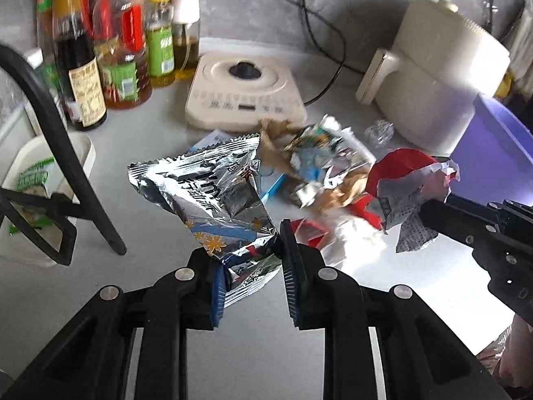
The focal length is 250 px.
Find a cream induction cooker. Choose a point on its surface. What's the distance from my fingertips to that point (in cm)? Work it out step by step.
Where the fingertips would meet: at (253, 230), depth ≈ 13.1 cm
Cream induction cooker: at (234, 90), depth ≈ 37.2 cm
Ahead = object depth - fingertip depth = 37.2 - 13.1 = 24.1 cm
Right of the fingertips ≈ -2.8 cm
Down from the fingertips ≈ -15.0 cm
Distance = sqrt(ahead^2 + right^2 + down^2) = sqrt(24.1^2 + (-2.8)^2 + (-15.0)^2) = 28.5 cm
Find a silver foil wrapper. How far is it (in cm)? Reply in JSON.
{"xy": [210, 185], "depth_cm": 12.0}
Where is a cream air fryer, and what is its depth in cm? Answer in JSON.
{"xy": [425, 84], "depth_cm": 32.5}
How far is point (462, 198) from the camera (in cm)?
12.0
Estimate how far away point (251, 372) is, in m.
0.152
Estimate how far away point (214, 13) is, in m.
0.416
